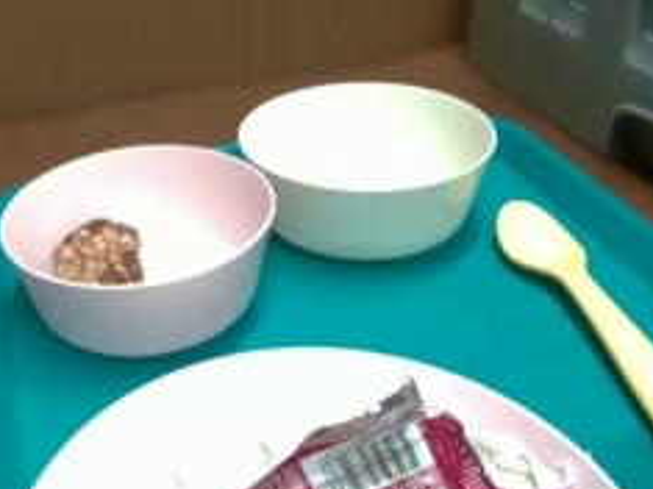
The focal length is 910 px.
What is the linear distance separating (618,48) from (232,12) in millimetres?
239

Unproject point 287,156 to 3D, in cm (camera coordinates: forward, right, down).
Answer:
(47.7, -2.2, -4.6)

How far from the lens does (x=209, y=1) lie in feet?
1.951

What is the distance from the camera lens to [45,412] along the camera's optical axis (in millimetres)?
340

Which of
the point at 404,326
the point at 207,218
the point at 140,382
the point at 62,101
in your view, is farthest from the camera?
the point at 62,101

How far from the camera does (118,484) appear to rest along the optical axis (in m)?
0.288

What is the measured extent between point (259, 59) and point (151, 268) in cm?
26.5

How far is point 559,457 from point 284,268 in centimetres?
15.8

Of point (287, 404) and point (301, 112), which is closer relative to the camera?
point (287, 404)

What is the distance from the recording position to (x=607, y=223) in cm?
44.6

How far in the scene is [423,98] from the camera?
483 mm

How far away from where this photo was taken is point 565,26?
54.1 cm

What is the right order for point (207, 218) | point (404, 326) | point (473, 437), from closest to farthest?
point (473, 437)
point (404, 326)
point (207, 218)

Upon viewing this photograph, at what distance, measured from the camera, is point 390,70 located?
0.635 m

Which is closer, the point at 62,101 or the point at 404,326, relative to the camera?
the point at 404,326

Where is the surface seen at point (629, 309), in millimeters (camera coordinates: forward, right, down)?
(400, 118, 26)

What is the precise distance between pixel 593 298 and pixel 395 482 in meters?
0.182

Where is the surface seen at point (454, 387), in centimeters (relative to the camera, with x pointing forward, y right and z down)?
(32.7, 4.1, 4.9)

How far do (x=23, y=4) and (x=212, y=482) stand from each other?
0.376m

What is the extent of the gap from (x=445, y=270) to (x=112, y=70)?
29.2 cm

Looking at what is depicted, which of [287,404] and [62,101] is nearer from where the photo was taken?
[287,404]

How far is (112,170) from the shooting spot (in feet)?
1.381

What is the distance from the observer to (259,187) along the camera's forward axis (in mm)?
396
